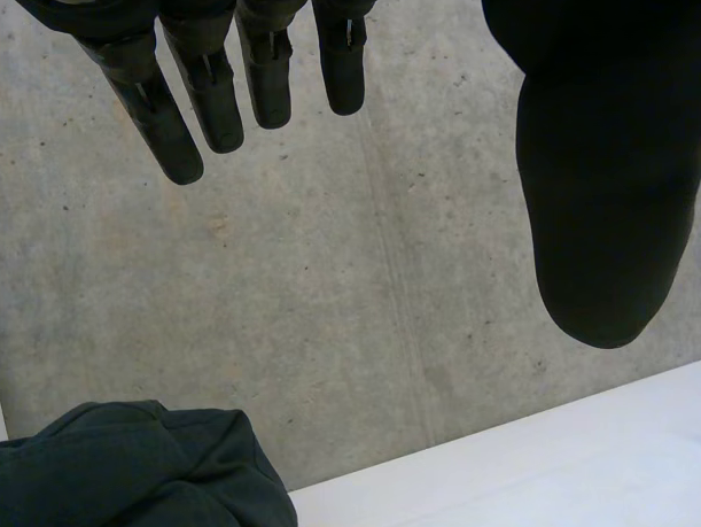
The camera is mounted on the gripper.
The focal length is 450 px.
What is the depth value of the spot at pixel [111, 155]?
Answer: 637 millimeters.
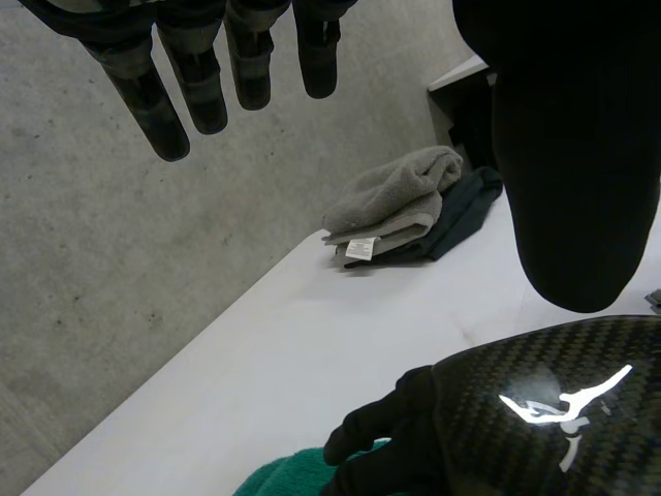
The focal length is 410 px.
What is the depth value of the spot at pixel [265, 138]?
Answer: 921 millimeters.
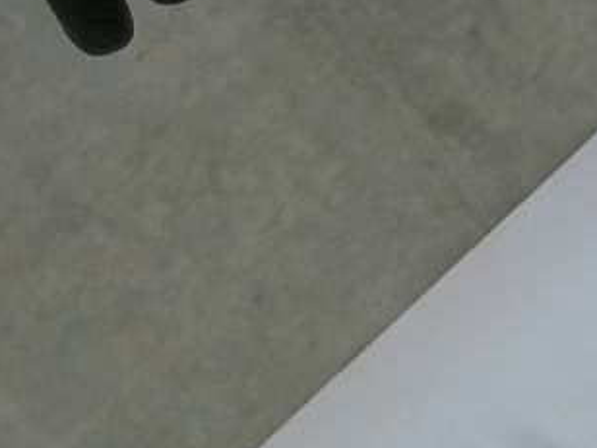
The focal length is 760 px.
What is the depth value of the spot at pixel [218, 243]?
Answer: 668 millimeters.
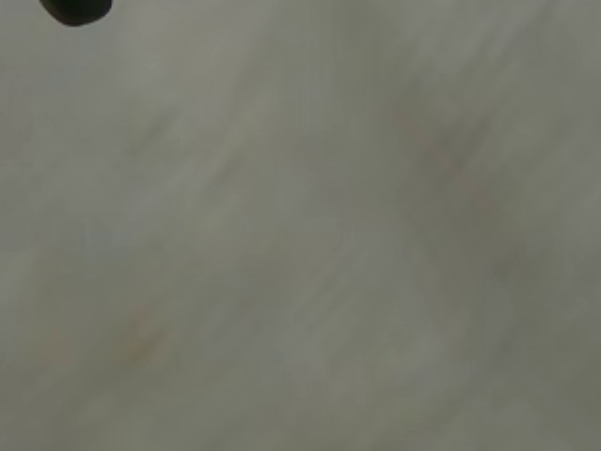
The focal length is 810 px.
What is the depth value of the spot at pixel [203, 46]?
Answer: 644 millimeters.
